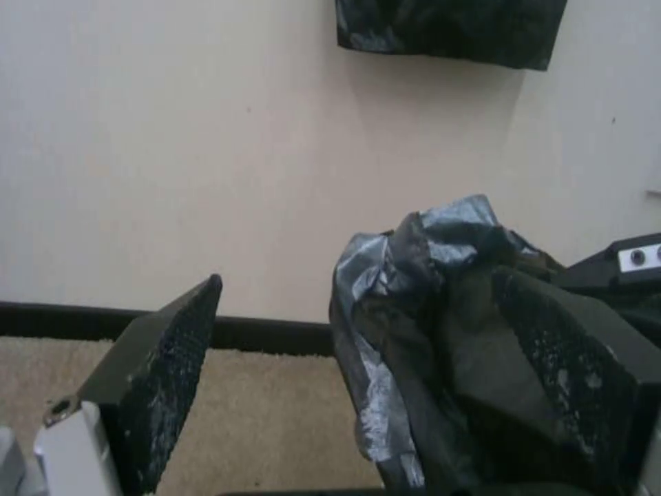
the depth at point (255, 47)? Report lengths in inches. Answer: The depth is 17.1 in.
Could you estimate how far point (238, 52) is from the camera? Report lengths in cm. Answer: 43.5 cm, roughly.
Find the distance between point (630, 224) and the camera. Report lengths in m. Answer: 0.573 m, roughly.
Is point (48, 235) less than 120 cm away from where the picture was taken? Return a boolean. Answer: true
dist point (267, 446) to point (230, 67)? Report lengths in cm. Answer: That's roughly 40.4 cm.
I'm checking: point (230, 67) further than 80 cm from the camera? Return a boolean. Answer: false
